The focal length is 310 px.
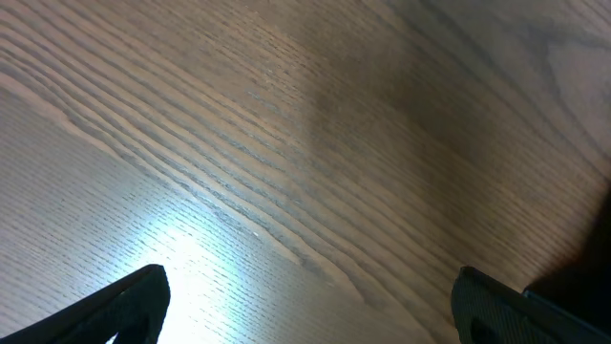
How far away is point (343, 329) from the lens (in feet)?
0.823

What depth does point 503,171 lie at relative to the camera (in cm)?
25.1

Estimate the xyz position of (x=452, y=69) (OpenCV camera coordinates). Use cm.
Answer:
(11.3, -8.1, 24.2)

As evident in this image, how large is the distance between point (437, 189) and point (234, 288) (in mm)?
178

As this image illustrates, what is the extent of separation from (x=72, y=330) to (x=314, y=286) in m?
0.203

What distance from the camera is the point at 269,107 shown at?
23.2cm

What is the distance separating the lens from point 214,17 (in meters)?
0.224

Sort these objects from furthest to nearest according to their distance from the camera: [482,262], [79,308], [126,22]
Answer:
[482,262]
[126,22]
[79,308]

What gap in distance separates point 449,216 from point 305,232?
0.118 m

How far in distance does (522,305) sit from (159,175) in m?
0.226

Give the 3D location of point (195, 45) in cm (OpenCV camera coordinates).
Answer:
(-8.2, -9.3, 22.4)

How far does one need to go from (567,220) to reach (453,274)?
10.9 centimetres

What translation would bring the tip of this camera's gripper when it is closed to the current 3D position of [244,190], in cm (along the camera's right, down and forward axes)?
(-4.6, -2.0, 14.0)

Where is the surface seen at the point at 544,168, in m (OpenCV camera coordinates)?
(0.197, -0.003, 0.254)

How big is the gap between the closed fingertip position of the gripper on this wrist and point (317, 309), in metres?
0.170

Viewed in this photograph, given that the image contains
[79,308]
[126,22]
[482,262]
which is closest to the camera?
[79,308]

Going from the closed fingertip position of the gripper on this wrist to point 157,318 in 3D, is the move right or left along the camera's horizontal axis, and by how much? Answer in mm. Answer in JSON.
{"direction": "left", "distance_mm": 43}

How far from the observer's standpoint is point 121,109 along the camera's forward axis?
223 millimetres

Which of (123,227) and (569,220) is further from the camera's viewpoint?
(569,220)

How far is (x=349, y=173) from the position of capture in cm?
24.1

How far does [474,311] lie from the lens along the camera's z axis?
0.271 ft

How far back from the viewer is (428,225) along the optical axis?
0.250 m

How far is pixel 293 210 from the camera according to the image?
0.786 ft

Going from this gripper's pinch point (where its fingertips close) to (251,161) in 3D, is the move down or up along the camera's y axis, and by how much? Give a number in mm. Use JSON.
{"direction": "up", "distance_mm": 43}

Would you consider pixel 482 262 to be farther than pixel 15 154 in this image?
Yes

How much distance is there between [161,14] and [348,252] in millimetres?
225

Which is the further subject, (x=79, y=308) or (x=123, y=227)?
(x=123, y=227)
